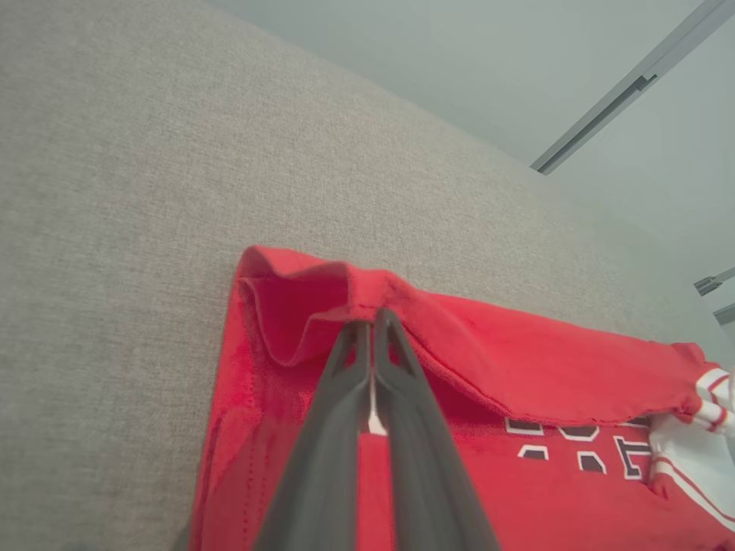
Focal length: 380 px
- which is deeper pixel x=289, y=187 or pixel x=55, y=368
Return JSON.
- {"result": "pixel x=289, y=187"}
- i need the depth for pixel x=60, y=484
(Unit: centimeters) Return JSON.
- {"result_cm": 10.3}
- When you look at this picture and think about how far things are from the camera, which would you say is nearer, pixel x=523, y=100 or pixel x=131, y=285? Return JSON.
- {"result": "pixel x=131, y=285"}
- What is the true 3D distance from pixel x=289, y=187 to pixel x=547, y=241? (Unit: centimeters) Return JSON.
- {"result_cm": 24.1}
